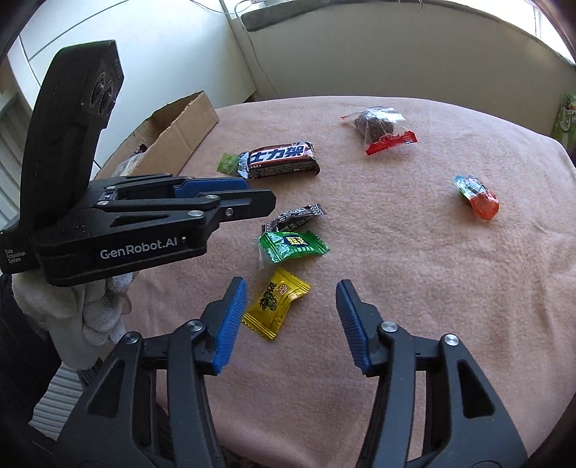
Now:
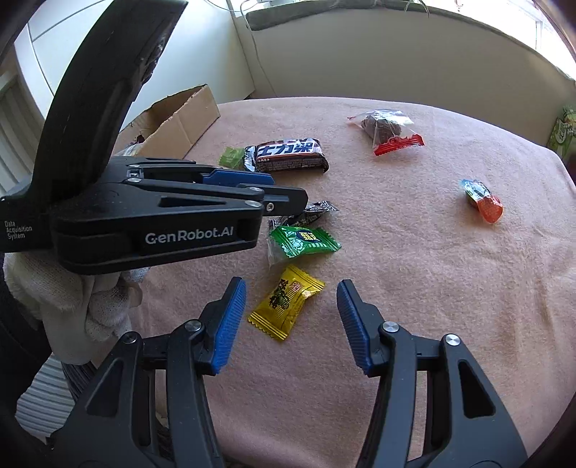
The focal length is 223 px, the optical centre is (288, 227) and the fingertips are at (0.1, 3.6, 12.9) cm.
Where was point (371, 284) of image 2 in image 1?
[357, 286]
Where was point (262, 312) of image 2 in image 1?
[253, 313]
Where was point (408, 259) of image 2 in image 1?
[395, 261]
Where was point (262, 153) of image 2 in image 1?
[255, 160]
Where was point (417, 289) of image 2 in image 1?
[404, 291]
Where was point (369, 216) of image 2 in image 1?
[359, 217]
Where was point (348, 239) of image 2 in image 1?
[336, 242]
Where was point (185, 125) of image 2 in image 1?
[184, 133]
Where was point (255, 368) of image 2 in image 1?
[247, 365]
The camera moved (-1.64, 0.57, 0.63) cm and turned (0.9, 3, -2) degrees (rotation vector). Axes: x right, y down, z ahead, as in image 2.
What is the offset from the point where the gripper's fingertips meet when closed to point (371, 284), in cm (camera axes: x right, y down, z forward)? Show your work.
Same point in image 1: (357, 286)
Lens distortion: too large to triangulate
Depth by eye: about 13.0 cm
Right of the camera: about 5.2 cm
Down from the camera: about 3.6 cm
Offset = (right, down, depth) - fingertips = (5.2, 3.6, 13.0) - (0.1, 3.6, 12.9) = (5.1, 0.0, 0.1) cm
Would the fingertips close on that exact spot? no
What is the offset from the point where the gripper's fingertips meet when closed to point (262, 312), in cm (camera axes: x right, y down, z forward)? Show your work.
Same point in image 1: (253, 313)
Lens distortion: small
With the camera's turn undone = (253, 313) rotated by (-0.9, -3, 2) degrees = (238, 316)
Disparity in x = 238 - 262 = -24 px
Pixels from centre = 238 - 288 = -50 px
Depth = (focal length * move right - pixels from centre * move ahead) / disparity = (223 * (-1.64) - (-50) * 0.63) / (-24) = (-365.72 - (-31.5)) / (-24) = -334.22 / (-24) = 13.9 cm
Right of the camera: about -1.8 cm
Down from the camera: about 5.7 cm
Offset = (right, down, depth) - fingertips = (-1.8, 5.7, 13.9) - (0.1, 3.6, 12.9) = (-1.9, 2.1, 1.0) cm
Would the fingertips close on that exact spot? no
